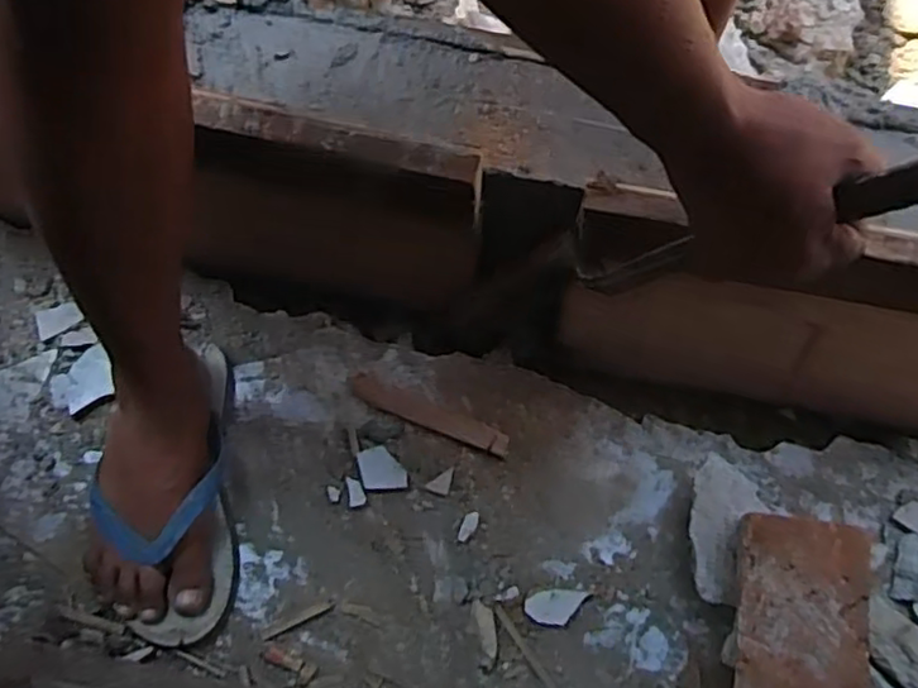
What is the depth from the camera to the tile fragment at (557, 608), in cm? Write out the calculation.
Edge pixels: (525, 599), (587, 598)
Actual span parallel to the image plane ~ 5.1 cm
Span in pixels = sqrt((587 - 525)**2 + (599 - 598)**2) = 62 px
Focal length ~ 780 px
Depth = focal length * actual span / span in pixels = 780 * 5.1 / 62 = 64.2 cm
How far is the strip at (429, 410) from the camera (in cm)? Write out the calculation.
Edge pixels: (349, 381), (508, 447)
Actual span parallel to the image plane ~ 15.5 cm
Span in pixels = sqrt((508 - 349)**2 + (447 - 381)**2) = 172 px
Depth = focal length * actual span / span in pixels = 780 * 15.5 / 172 = 70.3 cm
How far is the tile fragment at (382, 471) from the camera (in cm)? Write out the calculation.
Edge pixels: (358, 471), (407, 471)
Actual span parallel to the image plane ~ 4.2 cm
Span in pixels = 407 - 358 = 49 px
Depth = focal length * actual span / span in pixels = 780 * 4.2 / 49 = 66.9 cm
